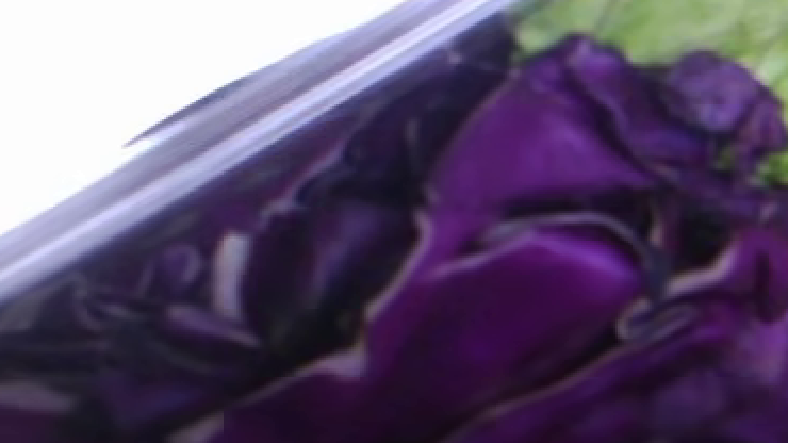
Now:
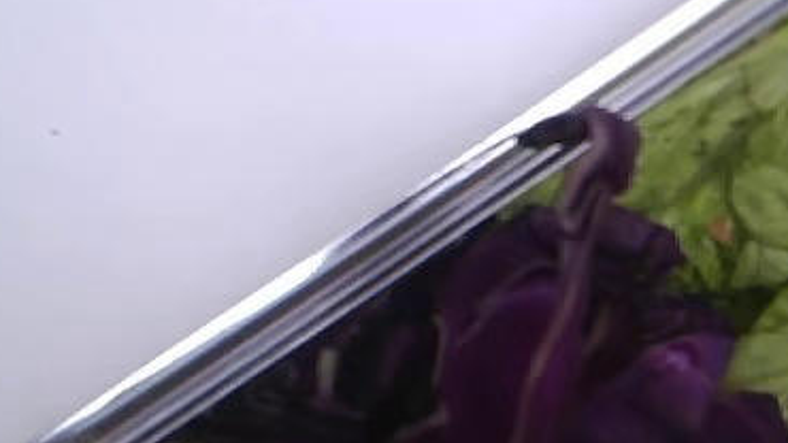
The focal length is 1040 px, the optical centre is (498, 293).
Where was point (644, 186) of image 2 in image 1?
[736, 12]
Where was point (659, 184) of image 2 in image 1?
[753, 16]
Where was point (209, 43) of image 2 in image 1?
out of view
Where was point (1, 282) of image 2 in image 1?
out of view
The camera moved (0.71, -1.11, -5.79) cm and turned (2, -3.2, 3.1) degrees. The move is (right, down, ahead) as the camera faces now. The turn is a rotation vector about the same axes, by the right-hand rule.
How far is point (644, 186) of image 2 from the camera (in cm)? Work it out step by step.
Same point in image 1: (736, 12)
Lens distortion: small
Without the rotation = (736, 12) rotated by (-2, 3.2, -3.1) degrees = (781, 33)
Parallax in y = 33 - 186 = -153 px
Pixels from centre = 33 - 293 = -260 px
Depth = (focal length * move down - pixels from centre * move ahead) / parallax = (1040 * (-1.11) - (-260) * (-5.79)) / (-153) = (-1154.4 - 1505.4) / (-153) = -2659.8 / (-153) = 17.4 cm
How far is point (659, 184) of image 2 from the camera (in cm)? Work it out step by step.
Same point in image 1: (753, 16)
Lens distortion: small
Without the rotation = (753, 16) rotated by (-2, 3.2, -3.1) degrees = (798, 36)
Parallax in y = 36 - 184 = -148 px
Pixels from centre = 36 - 293 = -257 px
Depth = (focal length * move down - pixels from centre * move ahead) / parallax = (1040 * (-1.11) - (-257) * (-5.79)) / (-148) = (-1154.4 - 1488.03) / (-148) = -2642.43 / (-148) = 17.9 cm
